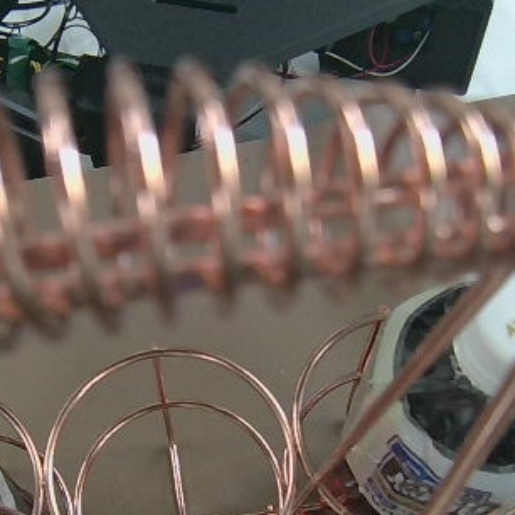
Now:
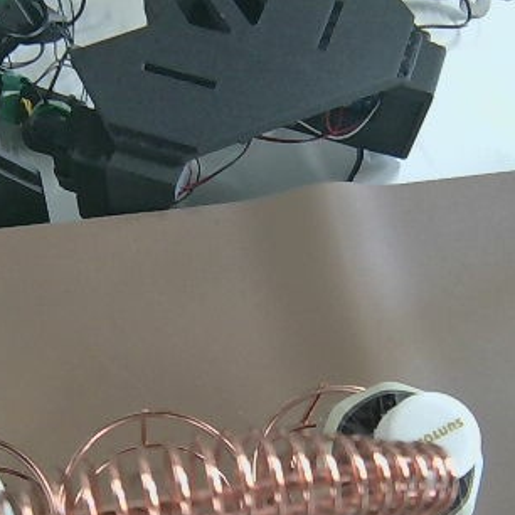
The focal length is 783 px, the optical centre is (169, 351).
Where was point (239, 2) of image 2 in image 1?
out of view
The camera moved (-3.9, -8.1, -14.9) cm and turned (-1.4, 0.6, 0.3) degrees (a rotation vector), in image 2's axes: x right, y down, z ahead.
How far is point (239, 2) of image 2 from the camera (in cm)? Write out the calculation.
Same point in image 1: out of view, so can't triangulate
Depth ~ 72.4 cm
